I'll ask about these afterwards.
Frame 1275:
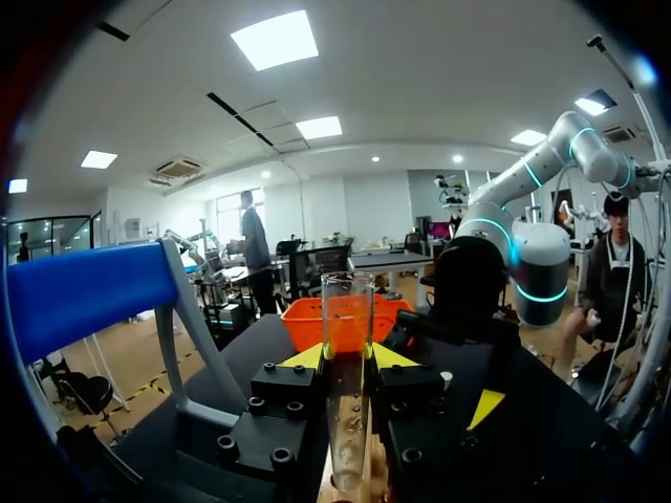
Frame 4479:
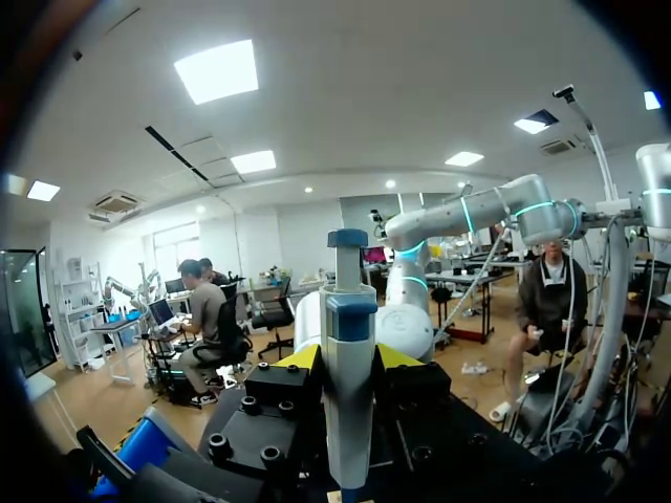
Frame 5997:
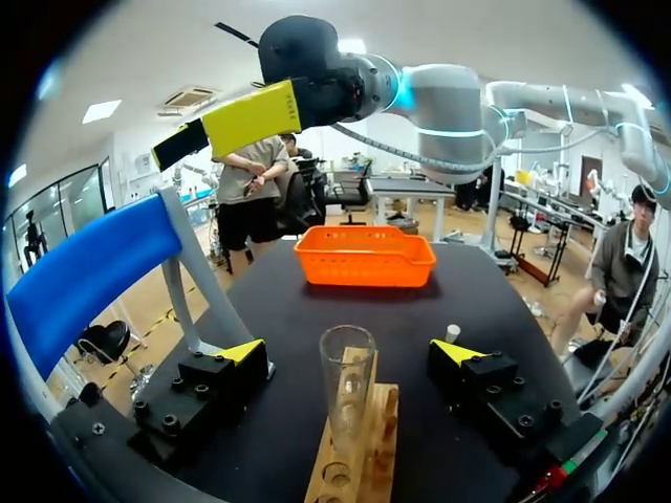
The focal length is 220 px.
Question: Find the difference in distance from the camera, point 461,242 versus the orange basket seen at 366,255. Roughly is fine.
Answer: 1.8 m.

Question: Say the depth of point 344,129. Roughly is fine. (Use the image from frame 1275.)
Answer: 3.0 m.

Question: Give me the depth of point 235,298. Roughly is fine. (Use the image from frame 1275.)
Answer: 2.7 m.

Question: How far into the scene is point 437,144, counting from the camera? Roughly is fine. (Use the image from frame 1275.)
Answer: 3.4 m.

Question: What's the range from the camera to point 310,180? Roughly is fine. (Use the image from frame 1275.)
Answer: 5.0 m.

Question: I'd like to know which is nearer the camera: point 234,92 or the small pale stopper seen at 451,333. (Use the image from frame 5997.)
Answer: The small pale stopper seen at 451,333.

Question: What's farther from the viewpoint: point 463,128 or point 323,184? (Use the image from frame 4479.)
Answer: Point 323,184.

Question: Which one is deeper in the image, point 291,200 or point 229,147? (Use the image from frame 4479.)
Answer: Point 291,200.

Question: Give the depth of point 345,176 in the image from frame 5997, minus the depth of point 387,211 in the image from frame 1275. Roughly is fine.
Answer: -1.2 m.

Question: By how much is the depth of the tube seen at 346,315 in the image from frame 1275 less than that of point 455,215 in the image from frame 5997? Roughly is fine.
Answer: 3.6 m.

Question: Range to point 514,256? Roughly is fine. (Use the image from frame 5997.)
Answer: 2.0 m.

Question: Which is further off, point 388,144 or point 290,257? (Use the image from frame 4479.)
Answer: Point 290,257.

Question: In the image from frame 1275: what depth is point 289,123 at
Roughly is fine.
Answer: 2.5 m.

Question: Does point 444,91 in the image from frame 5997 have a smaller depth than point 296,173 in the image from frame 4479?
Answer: Yes.

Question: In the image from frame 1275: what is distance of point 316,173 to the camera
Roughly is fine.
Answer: 4.8 m.

